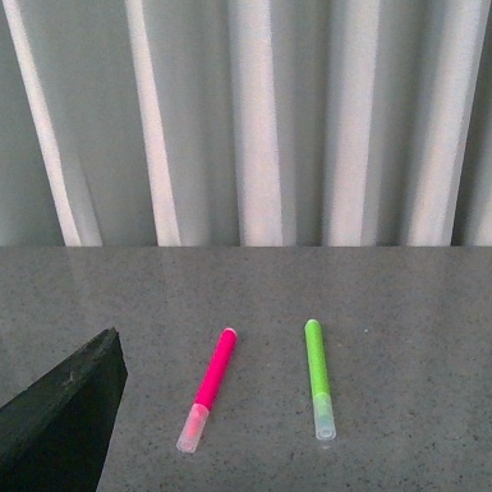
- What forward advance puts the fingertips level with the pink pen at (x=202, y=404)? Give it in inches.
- 8.5 inches
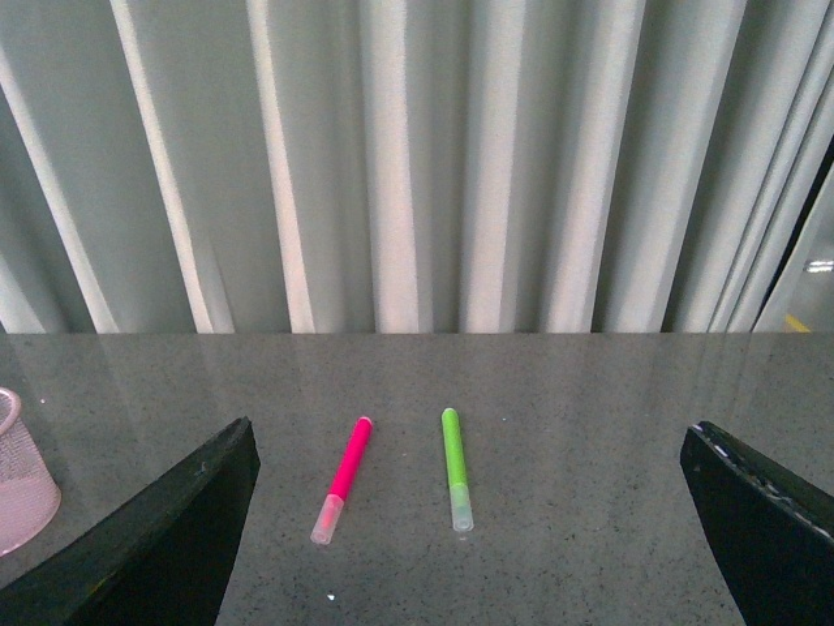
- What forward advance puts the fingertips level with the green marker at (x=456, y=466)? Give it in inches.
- 9.8 inches
